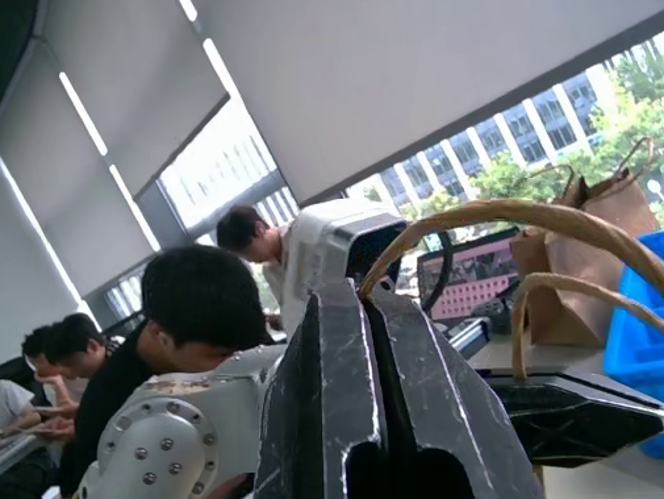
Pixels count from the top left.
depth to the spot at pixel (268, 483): 6.1cm
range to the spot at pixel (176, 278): 84.5cm
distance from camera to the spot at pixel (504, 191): 110.4cm
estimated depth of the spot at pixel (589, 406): 14.7cm
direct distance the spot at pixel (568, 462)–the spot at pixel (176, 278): 76.0cm
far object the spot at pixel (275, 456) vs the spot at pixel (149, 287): the spot at pixel (149, 287)
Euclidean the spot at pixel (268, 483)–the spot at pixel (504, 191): 111.7cm
